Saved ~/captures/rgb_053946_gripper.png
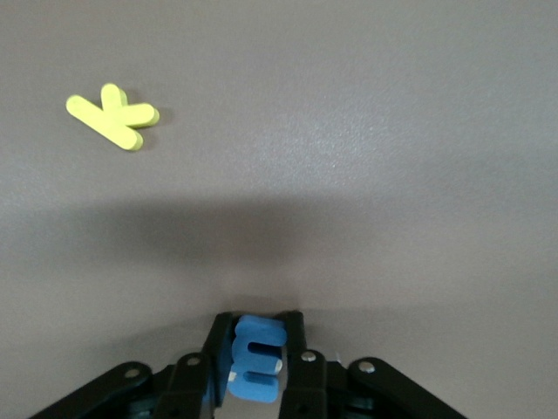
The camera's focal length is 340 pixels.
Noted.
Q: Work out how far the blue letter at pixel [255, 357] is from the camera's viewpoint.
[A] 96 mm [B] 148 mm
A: B
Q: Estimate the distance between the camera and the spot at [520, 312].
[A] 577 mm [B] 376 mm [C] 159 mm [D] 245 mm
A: C
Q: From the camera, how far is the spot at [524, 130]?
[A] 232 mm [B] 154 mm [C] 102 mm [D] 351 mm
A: B
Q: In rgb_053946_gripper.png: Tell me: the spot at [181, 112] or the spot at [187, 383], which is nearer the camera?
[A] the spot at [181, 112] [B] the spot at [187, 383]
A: B
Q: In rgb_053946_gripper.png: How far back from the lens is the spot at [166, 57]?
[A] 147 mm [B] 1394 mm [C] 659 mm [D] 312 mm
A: A
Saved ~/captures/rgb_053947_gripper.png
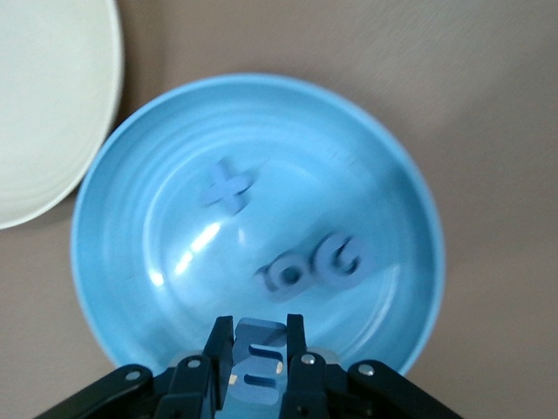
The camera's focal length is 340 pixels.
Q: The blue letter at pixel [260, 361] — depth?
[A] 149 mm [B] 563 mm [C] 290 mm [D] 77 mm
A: A
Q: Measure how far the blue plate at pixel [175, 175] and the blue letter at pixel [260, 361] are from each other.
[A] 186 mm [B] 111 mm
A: B
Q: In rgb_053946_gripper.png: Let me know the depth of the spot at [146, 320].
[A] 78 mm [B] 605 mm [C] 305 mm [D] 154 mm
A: D
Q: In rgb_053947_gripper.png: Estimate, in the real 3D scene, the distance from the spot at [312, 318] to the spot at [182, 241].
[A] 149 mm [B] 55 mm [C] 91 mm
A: C
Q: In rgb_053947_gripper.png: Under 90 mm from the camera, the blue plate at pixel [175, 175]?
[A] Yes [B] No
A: B
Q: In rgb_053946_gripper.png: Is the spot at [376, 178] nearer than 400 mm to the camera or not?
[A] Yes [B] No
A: A
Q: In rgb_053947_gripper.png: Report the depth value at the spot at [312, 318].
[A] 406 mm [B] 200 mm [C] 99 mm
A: B
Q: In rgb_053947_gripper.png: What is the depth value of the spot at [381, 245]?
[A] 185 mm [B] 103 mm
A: A
